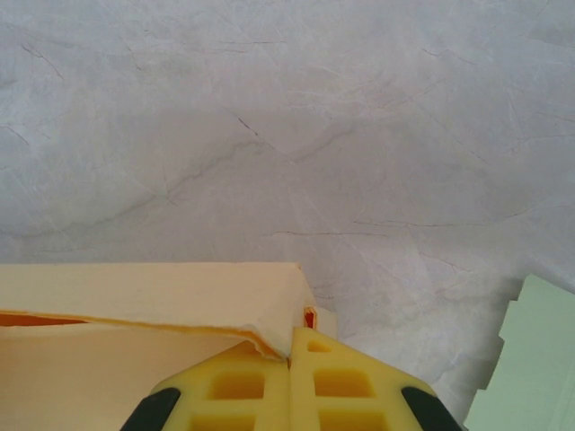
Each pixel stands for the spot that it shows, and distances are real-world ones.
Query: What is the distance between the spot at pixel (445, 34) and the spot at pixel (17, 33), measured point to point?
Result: 31.3 cm
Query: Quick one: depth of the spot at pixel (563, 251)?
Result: 18.4 cm
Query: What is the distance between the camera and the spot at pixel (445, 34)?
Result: 21.4 cm
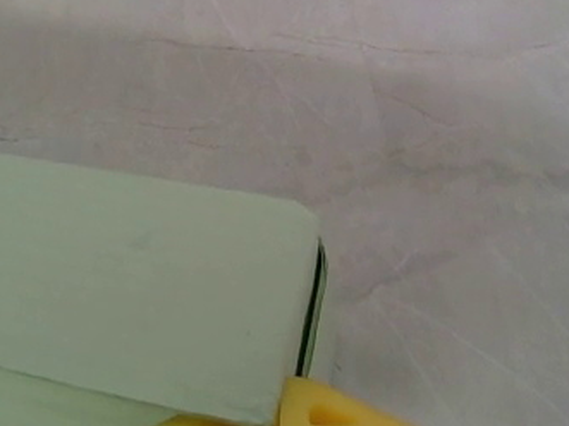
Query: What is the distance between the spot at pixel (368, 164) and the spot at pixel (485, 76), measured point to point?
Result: 4.7 cm
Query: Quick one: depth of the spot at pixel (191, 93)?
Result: 22.9 cm
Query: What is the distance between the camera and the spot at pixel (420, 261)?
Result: 20.3 cm
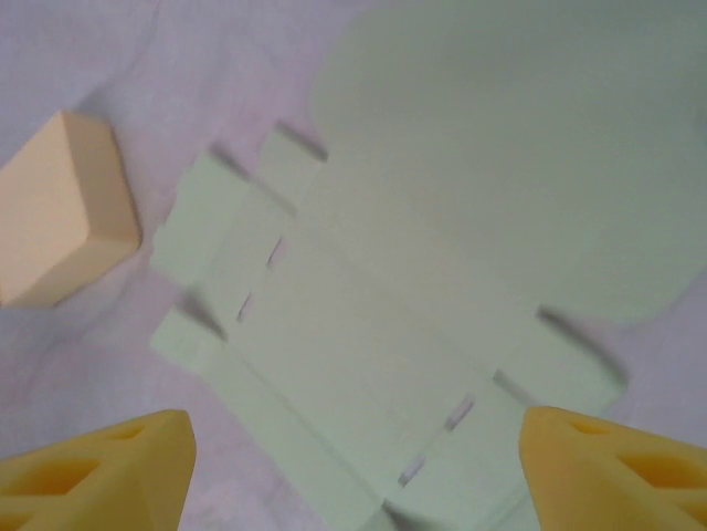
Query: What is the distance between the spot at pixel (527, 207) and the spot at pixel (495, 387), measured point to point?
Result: 9.1 cm
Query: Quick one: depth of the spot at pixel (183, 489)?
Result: 9.0 cm
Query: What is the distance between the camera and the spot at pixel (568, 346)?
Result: 20.2 cm
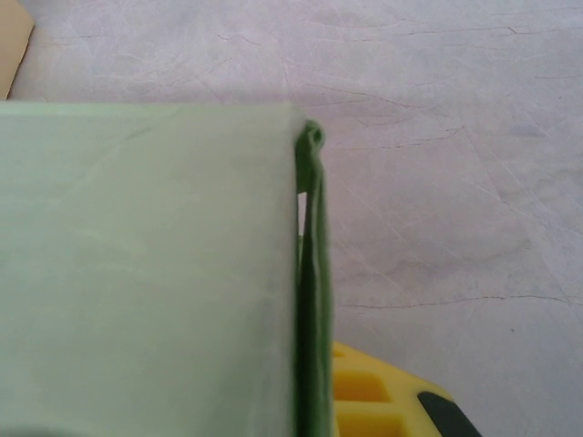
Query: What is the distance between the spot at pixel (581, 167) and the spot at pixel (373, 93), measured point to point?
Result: 9.8 cm
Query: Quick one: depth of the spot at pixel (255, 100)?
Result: 19.9 cm
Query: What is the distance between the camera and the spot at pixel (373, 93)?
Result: 18.5 cm
